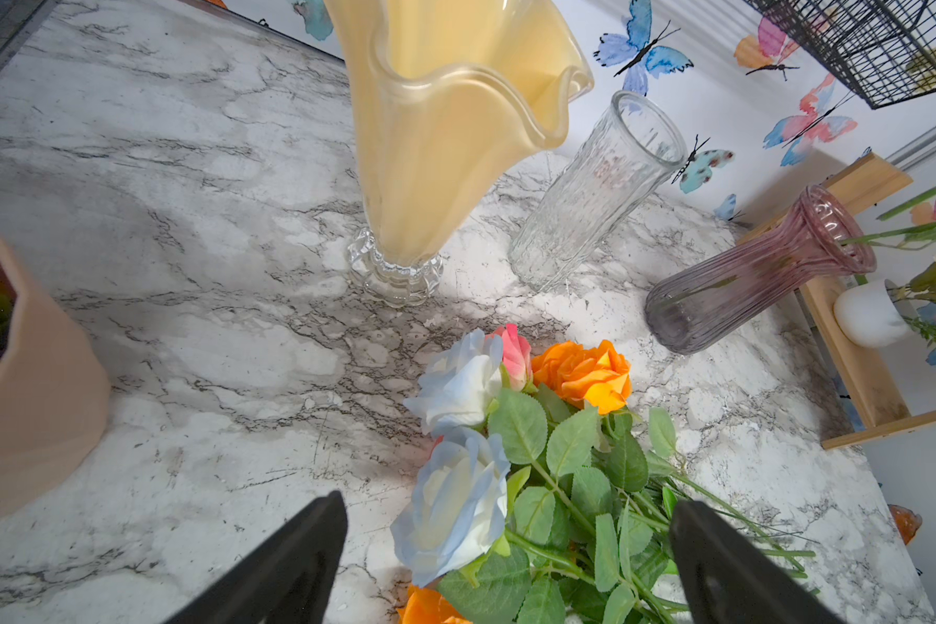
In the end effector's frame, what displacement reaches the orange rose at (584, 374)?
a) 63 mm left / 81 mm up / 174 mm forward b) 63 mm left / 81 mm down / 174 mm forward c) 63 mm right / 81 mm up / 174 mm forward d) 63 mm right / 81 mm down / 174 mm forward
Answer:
d
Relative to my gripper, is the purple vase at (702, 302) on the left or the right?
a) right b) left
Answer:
a
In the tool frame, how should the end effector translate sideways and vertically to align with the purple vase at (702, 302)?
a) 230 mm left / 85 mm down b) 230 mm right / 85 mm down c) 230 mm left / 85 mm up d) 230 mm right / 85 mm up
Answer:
b
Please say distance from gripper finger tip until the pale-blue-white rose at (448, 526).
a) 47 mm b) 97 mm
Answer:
b
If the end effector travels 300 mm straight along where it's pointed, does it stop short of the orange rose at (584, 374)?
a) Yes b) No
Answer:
b
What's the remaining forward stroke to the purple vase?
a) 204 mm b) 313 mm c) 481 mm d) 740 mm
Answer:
b
